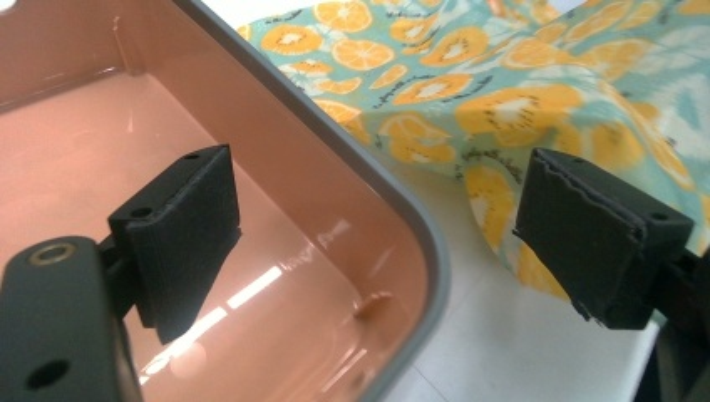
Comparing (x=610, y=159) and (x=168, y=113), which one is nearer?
(x=610, y=159)

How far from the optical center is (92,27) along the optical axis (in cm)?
22.1

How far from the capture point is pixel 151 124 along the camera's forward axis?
0.764 ft

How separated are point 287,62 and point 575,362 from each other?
287mm

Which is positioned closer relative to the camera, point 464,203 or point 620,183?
point 620,183

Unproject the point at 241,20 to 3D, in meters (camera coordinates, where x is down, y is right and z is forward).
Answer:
(-0.151, -0.095, 0.304)

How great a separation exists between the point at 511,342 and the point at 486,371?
0.025 meters

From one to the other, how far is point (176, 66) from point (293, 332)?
6.81 inches

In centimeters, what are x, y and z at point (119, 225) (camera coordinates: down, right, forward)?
(0.4, -4.4, 6.8)

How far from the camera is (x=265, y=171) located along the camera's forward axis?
0.700ft

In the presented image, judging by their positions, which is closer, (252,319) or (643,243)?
(643,243)

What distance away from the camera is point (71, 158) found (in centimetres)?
20.9

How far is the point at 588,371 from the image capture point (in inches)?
8.26

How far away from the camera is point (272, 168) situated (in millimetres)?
207

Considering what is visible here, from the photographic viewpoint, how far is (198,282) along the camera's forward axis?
0.083 meters

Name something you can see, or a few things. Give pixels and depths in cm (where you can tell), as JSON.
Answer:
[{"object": "cloth", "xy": [468, 76]}, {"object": "bin", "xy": [101, 143], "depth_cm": 21.8}]

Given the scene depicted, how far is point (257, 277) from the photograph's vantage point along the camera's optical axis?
0.655ft

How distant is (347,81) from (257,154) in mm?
116
